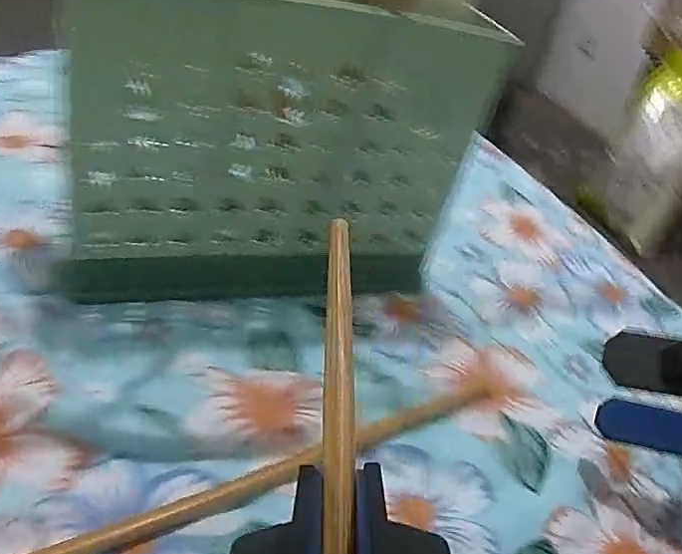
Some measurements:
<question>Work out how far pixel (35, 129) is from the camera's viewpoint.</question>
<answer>13.5 inches</answer>
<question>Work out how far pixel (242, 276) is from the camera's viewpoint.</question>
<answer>11.0 inches</answer>
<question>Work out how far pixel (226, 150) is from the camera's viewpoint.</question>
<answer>9.3 inches</answer>
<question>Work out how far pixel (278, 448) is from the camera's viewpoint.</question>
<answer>8.3 inches</answer>
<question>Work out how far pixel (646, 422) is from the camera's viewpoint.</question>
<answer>8.6 inches</answer>
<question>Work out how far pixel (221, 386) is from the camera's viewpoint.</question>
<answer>8.7 inches</answer>
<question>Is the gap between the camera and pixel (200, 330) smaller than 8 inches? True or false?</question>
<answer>false</answer>
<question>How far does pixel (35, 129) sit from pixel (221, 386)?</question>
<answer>9.2 inches</answer>
